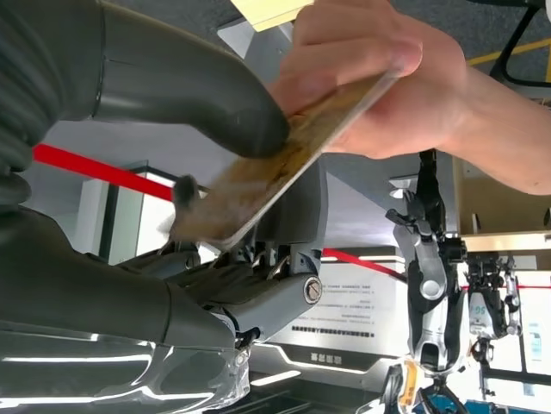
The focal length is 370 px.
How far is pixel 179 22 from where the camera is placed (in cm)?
174.3

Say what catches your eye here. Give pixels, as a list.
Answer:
- ID card (283, 165)

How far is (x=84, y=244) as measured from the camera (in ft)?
12.411

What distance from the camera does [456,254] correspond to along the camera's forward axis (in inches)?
71.03

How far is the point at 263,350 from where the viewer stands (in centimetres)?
907.6
